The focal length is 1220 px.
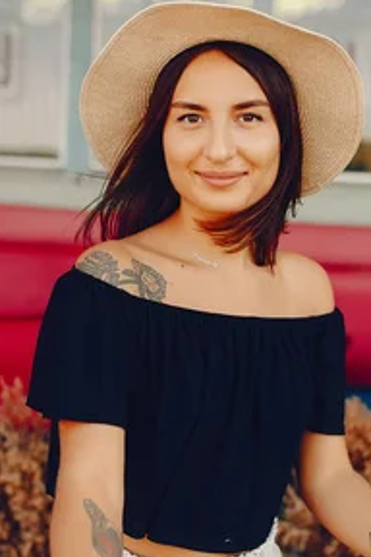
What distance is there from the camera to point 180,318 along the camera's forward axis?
1789 mm

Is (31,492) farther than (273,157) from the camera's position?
Yes

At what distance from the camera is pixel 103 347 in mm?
1693

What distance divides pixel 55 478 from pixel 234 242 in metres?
0.45

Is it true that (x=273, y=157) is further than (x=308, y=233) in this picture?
No

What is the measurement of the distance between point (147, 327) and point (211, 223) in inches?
8.8

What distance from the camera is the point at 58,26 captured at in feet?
30.4

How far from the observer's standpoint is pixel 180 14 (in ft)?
5.95

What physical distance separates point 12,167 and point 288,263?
658cm

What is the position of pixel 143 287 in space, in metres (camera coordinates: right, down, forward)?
(-0.06, 0.01, 1.79)

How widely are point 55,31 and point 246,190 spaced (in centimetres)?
768

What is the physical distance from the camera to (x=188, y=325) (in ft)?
5.86

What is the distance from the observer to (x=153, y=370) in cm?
175

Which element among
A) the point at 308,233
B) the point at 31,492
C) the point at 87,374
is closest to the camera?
the point at 87,374

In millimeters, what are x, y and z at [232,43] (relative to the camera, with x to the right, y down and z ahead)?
(72, -354, 1878)

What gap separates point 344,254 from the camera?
7.50m

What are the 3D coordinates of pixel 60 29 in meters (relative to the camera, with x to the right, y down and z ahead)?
(-0.91, -1.82, 9.23)

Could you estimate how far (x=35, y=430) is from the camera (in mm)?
3540

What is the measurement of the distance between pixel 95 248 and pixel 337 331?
44cm

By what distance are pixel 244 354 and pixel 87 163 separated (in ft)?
21.0

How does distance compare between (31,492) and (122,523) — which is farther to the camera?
(31,492)

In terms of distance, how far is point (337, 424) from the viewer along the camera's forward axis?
2010mm

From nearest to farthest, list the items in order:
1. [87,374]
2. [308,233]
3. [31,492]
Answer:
[87,374] → [31,492] → [308,233]
